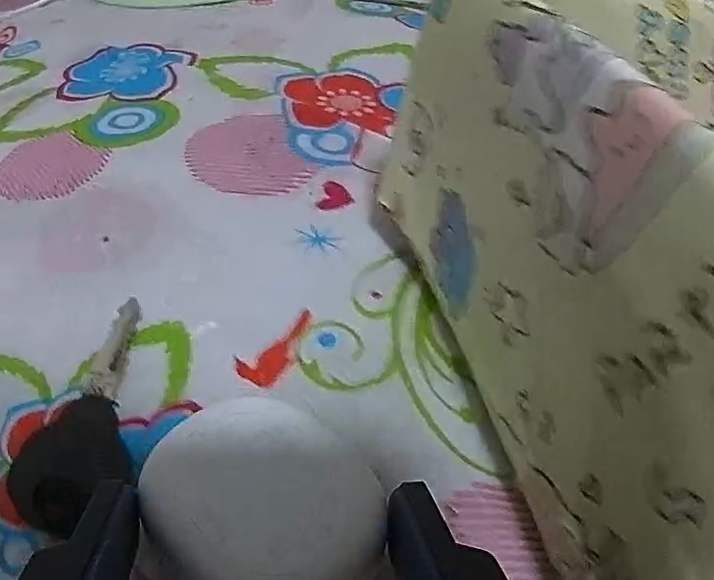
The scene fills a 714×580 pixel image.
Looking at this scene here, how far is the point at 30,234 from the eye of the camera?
19.2 centimetres

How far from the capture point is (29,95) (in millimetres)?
274

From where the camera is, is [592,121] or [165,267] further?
[165,267]

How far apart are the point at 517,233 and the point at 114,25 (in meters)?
0.349

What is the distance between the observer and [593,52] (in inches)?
3.56

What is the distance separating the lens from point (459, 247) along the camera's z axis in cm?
14.9

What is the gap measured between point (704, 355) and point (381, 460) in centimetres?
8.6

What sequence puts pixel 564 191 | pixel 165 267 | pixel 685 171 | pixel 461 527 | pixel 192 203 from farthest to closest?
1. pixel 192 203
2. pixel 165 267
3. pixel 461 527
4. pixel 564 191
5. pixel 685 171

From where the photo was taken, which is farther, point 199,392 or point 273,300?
point 273,300

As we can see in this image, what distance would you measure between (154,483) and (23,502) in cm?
4.1

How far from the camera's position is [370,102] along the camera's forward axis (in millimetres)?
278

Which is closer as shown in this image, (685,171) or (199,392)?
(685,171)

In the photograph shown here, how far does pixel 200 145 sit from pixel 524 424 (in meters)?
0.176

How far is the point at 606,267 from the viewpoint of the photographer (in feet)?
0.311

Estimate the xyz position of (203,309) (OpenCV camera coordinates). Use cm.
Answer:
(-4.5, 0.6, 17.3)

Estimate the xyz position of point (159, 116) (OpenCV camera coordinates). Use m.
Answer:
(-0.088, -0.082, 0.257)

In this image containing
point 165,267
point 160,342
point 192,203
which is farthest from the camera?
point 192,203

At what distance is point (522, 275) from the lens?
4.80 inches

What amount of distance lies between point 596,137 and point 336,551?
86 millimetres

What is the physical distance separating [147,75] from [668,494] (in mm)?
301

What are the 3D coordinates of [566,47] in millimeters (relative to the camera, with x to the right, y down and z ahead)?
(38, -43, 96)

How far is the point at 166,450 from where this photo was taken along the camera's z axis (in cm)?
11.4

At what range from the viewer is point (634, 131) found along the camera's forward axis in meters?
0.083
